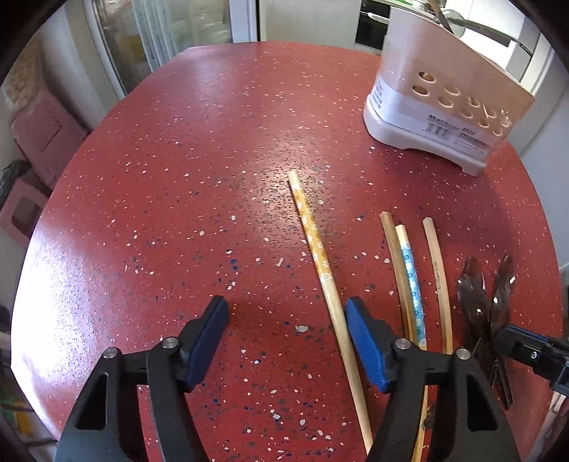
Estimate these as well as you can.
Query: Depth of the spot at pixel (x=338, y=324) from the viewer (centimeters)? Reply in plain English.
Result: The estimated depth of the spot at pixel (x=338, y=324) from the camera is 11.7cm.
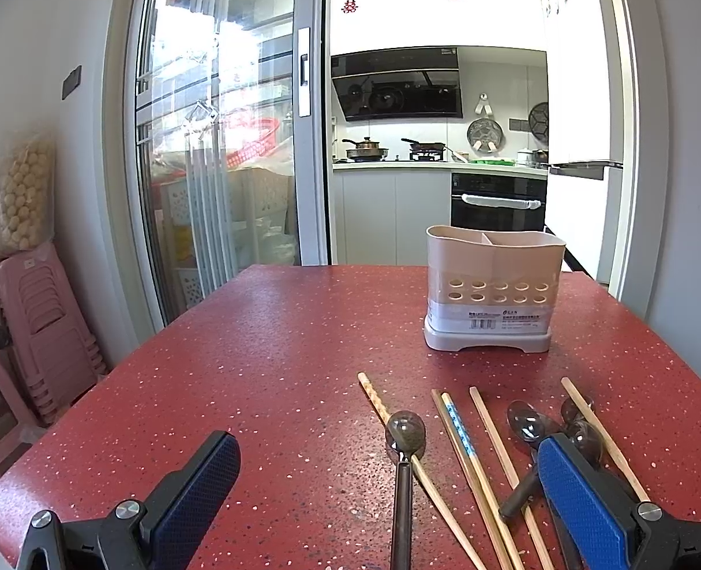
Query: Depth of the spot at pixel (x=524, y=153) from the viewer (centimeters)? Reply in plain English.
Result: The estimated depth of the spot at pixel (x=524, y=153) from the camera is 209.2cm.
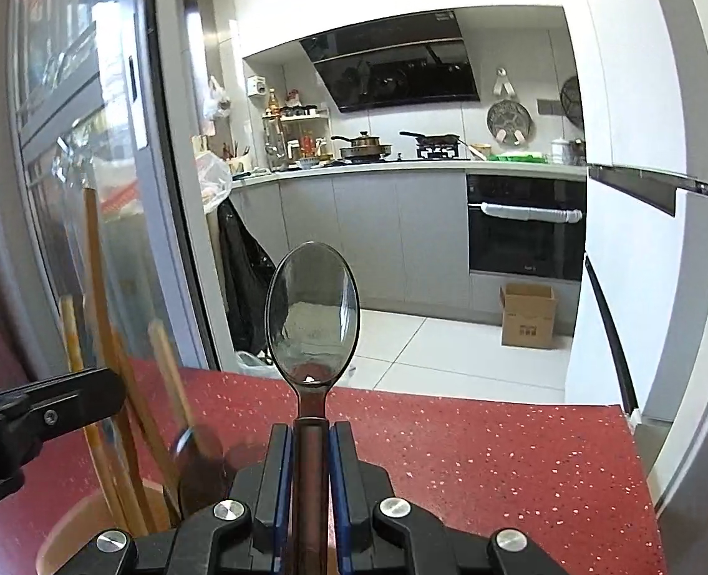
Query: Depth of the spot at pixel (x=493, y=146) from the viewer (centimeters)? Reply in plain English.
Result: The estimated depth of the spot at pixel (x=493, y=146) from the camera is 195.4cm.
